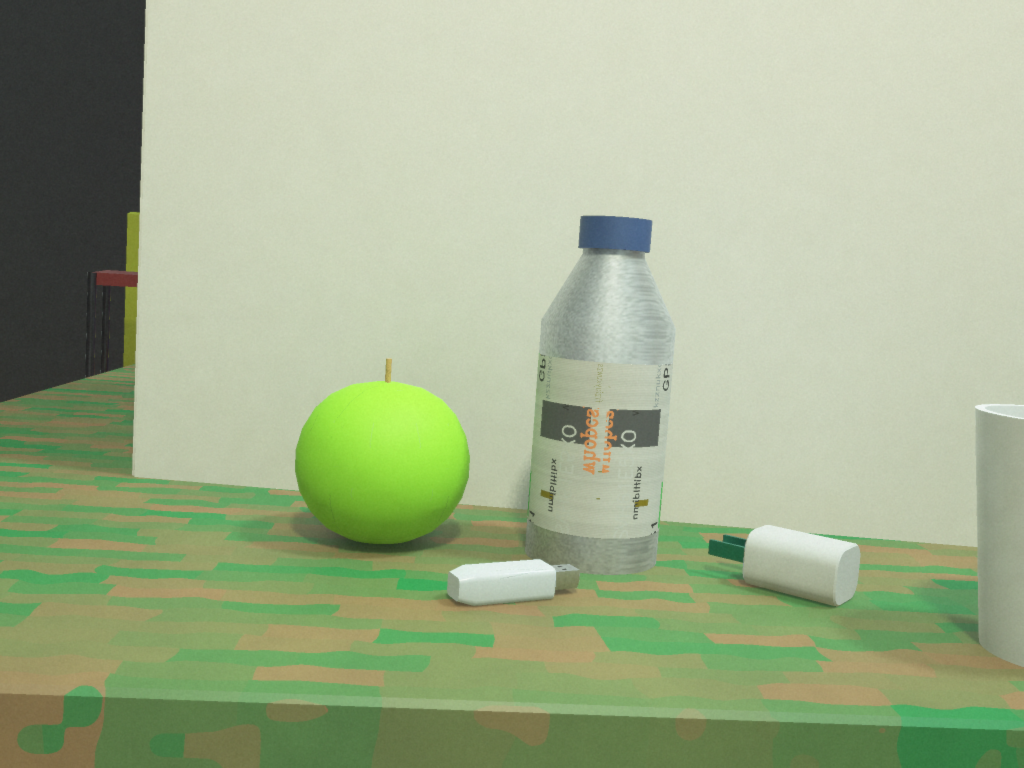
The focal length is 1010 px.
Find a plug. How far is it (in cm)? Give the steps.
Pixel: (794, 563)
Endpoints: (709, 545), (857, 577)
Size in the image = sqrt((857 - 709)^2 + (577 - 545)^2) = 151 px
Physical size ≈ 5.9 cm
Distance from the camera = focal length * physical size / size in the image = 1010 * 5.9 / 151 = 39.5 cm
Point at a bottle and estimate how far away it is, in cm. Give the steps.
Pixel: (602, 407)
Endpoints: (588, 573), (617, 216)
Size in the image = sqrt((617 - 588)^2 + (573 - 216)^2) = 358 px
Physical size ≈ 14.4 cm
Distance from the camera = focal length * physical size / size in the image = 1010 * 14.4 / 358 = 40.6 cm
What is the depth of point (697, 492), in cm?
50.5
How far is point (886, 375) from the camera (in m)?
0.493
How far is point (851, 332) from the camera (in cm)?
49.2
